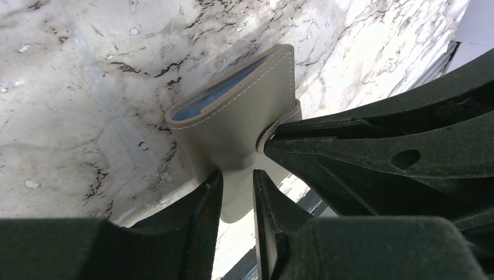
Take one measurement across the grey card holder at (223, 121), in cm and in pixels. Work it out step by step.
Actual span ~ 7.5 cm
Edges: (191, 170), (299, 106)
Span in the image = sqrt((299 - 191)**2 + (170 - 106)**2) = 126 px
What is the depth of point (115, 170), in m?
0.109
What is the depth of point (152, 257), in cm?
4.9
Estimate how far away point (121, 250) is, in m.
0.038
